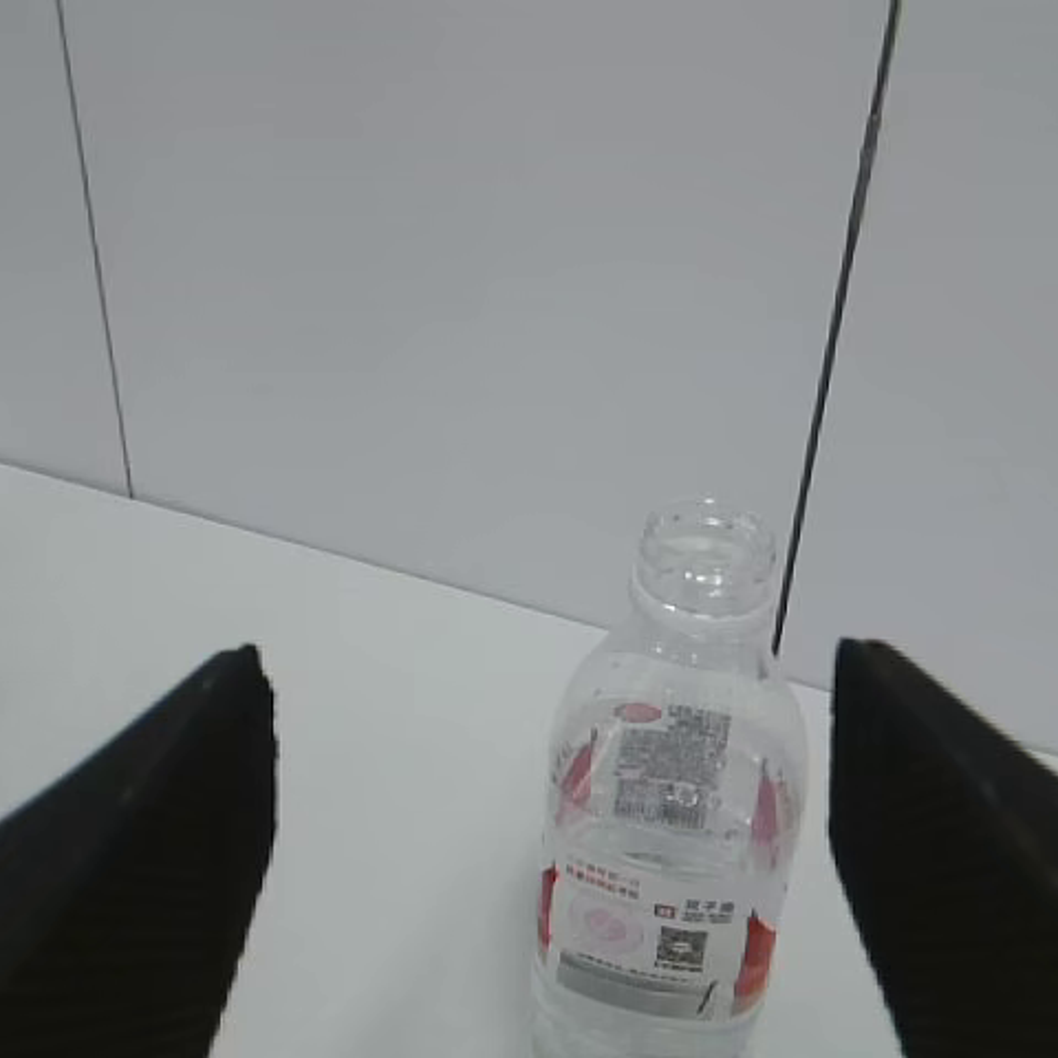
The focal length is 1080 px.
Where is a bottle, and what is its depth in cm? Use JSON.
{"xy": [675, 792], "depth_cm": 23.9}
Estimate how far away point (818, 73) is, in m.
0.414
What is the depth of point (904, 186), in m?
0.422
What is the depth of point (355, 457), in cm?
59.5
